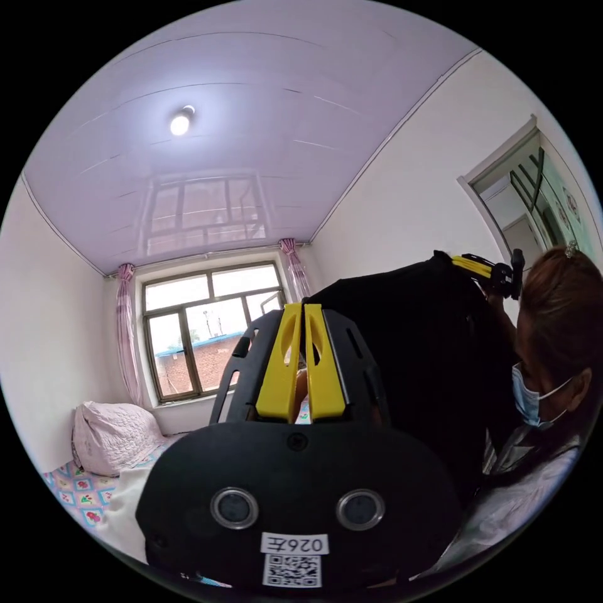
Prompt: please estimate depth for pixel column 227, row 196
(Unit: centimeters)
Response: Roughly 169.8 cm.

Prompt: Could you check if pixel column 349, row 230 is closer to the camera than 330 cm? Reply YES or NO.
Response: YES

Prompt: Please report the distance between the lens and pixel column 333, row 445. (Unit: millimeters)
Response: Close to 45 mm.

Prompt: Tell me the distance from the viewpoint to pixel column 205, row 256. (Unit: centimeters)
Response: Depth: 252.8 cm.

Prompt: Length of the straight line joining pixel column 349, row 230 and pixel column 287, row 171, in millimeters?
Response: Estimated: 1106 mm.

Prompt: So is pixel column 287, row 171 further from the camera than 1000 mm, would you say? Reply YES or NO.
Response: YES

